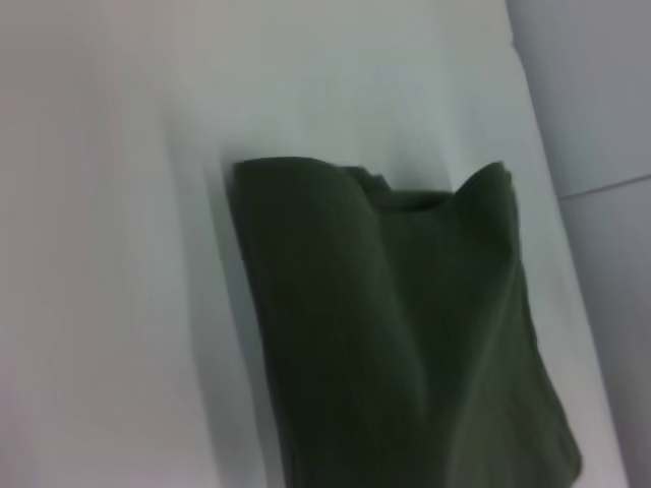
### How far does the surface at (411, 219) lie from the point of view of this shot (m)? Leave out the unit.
0.396

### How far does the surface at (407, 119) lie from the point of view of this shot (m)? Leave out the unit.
0.443

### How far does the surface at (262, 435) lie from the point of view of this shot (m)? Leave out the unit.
0.248

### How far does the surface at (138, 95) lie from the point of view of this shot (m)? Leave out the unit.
0.239

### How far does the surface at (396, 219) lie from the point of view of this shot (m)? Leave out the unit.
0.386

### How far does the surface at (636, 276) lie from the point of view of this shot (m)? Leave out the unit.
0.740

